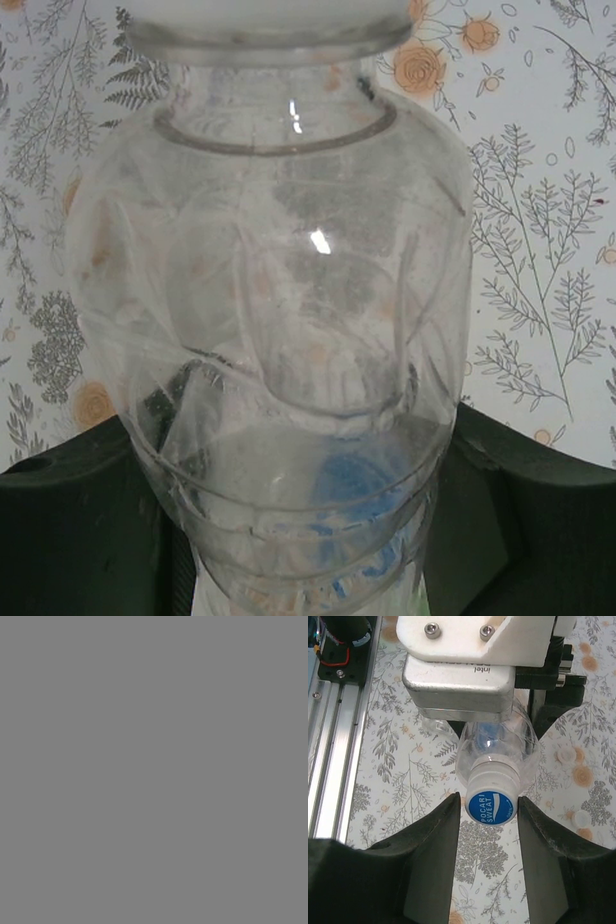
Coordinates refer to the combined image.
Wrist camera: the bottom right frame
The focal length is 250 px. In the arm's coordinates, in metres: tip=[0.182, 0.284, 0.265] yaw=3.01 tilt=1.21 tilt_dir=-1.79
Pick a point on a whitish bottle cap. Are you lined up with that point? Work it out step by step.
Whitish bottle cap: at (490, 802)
Going straight down, the gripper lands at: (488, 801)
Gap right in the image ≈ -0.003 m
Gap up in the image ≈ -0.003 m
Image right, in the arm's axes = (cos(yaw), sin(yaw)) = (cos(3.01), sin(3.01)) = (-0.991, 0.131)
Image up, in the arm's axes = (-sin(yaw), cos(yaw)) = (-0.131, -0.991)
Move = gap right × image right + gap up × image up = -0.003 × (-0.991, 0.131) + (-0.003) × (-0.131, -0.991) = (0.003, 0.003) m
New position = tip + move = (0.182, 0.284) + (0.003, 0.003) = (0.185, 0.287) m
Distance to move = √(0.003² + 0.003²) = 0.004 m
Lined up (within 0.02 m)? 0.004 < 0.02, so yes
